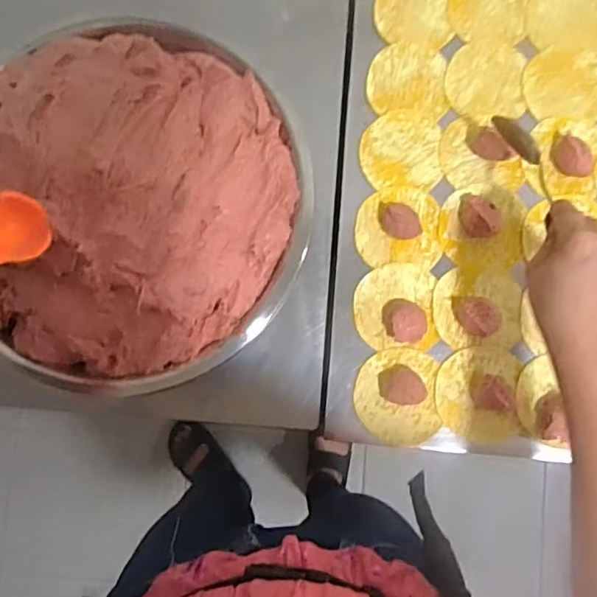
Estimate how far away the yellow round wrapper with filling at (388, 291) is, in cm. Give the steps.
Edge pixels: (395, 263), (395, 346)
Real size: about 7.5 cm
Apparent size = 346 - 263 = 83 px
Focal length: about 580 px
Depth = focal length * real size / apparent size = 580 * 7.5 / 83 = 52.4 cm
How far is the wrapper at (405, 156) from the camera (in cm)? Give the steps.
Edge pixels: (358, 152), (439, 152)
Real size: about 7.5 cm
Apparent size = 439 - 358 = 81 px
Depth = focal length * real size / apparent size = 580 * 7.5 / 81 = 53.7 cm
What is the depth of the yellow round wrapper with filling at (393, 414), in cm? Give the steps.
Edge pixels: (397, 347), (397, 446)
Real size: about 8.8 cm
Apparent size = 446 - 347 = 99 px
Depth = focal length * real size / apparent size = 580 * 8.8 / 99 = 51.6 cm
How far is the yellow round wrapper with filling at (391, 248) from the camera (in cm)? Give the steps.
Edge pixels: (354, 228), (438, 228)
Real size: about 7.6 cm
Apparent size = 438 - 354 = 84 px
Depth = focal length * real size / apparent size = 580 * 7.6 / 84 = 52.5 cm
